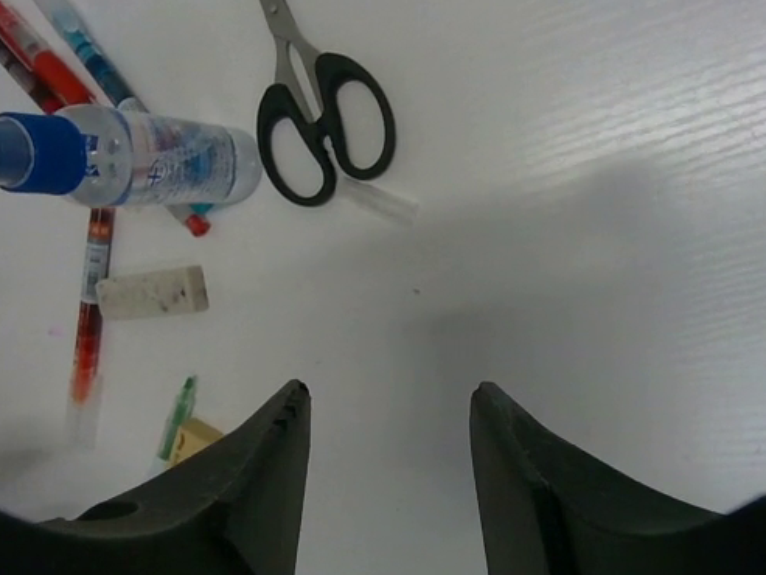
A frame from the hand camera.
How much more must the gripper move forward for its fingers to be level with the blue-capped glue bottle seen at (80, 156)? Answer: 2.6 inches.
Right or left: which way to slide the gripper toward the blue-capped glue bottle seen at (80, 156)? Answer: Left.
